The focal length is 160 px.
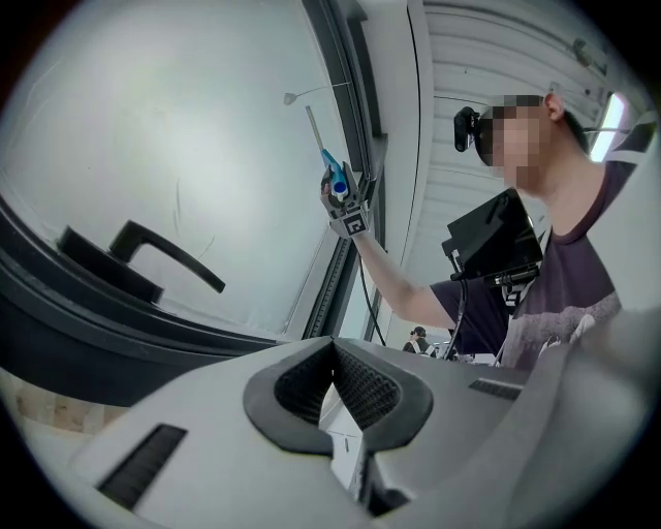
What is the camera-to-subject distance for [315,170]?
424mm

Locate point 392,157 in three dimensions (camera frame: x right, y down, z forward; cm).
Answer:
(54.0, -91.9, 115.4)

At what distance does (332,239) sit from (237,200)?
1.095 feet

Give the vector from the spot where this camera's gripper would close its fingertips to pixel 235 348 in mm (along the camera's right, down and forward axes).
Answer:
(-143, 69, 76)

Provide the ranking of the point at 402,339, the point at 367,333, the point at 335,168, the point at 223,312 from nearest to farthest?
the point at 223,312
the point at 335,168
the point at 367,333
the point at 402,339

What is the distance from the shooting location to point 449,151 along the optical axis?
1080mm

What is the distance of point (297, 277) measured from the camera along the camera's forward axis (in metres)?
0.435

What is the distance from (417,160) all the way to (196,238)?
160.9 centimetres

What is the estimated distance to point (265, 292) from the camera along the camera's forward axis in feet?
1.059

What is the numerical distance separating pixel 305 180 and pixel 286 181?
0.080m

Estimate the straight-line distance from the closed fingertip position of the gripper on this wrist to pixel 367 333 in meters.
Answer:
2.033

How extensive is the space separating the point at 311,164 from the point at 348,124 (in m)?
0.320

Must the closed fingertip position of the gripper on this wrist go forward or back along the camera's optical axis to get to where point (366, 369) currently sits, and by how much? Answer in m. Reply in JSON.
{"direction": "back", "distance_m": 0.038}

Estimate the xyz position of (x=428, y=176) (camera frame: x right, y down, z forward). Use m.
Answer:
(1.044, -0.936, 1.392)

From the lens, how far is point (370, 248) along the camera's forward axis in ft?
1.279

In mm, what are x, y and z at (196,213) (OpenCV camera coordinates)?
(-181, -67, 168)

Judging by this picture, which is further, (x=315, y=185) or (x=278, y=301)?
(x=315, y=185)

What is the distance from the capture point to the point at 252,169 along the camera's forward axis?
238 millimetres

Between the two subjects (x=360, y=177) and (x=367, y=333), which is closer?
(x=360, y=177)

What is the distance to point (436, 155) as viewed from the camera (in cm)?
117.3

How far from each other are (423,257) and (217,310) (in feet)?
9.717

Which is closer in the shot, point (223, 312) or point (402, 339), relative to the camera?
point (223, 312)

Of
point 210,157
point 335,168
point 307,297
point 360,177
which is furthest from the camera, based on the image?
point 360,177

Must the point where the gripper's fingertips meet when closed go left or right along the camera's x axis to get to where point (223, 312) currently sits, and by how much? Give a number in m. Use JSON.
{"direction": "left", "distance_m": 0.188}

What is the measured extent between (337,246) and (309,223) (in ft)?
0.389

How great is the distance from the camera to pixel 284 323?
400mm

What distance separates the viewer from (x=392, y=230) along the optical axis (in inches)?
77.35
